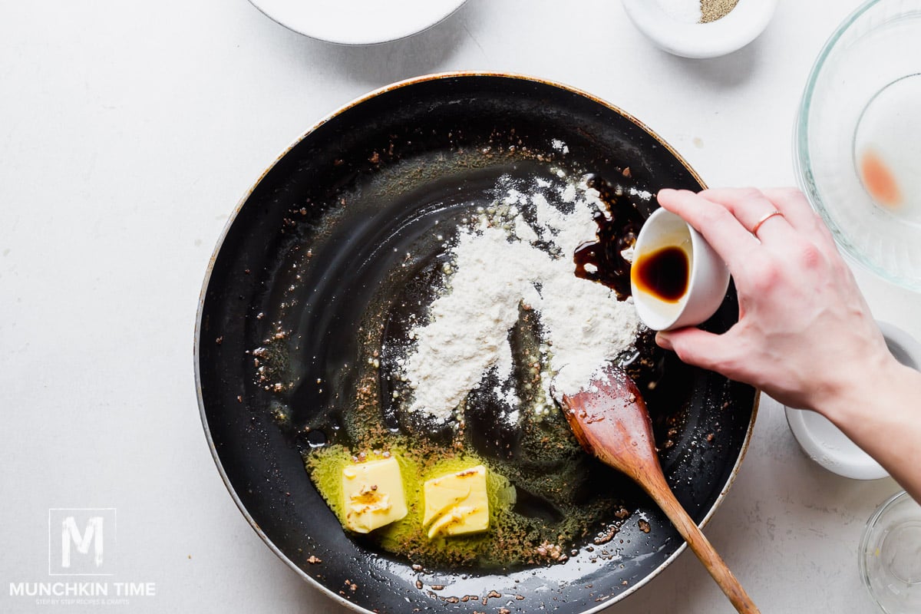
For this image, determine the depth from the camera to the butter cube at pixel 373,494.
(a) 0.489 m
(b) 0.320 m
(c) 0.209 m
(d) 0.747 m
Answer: (a) 0.489 m
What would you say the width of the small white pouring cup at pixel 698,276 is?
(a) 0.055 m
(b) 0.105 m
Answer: (a) 0.055 m
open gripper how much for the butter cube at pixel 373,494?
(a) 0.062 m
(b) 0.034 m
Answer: (b) 0.034 m
